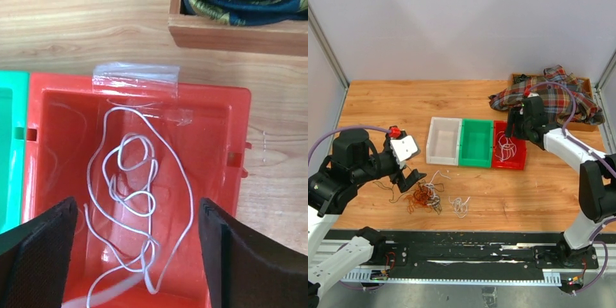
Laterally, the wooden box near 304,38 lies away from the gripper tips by 9 centimeters right.
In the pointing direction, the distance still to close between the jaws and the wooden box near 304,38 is 8 centimeters.
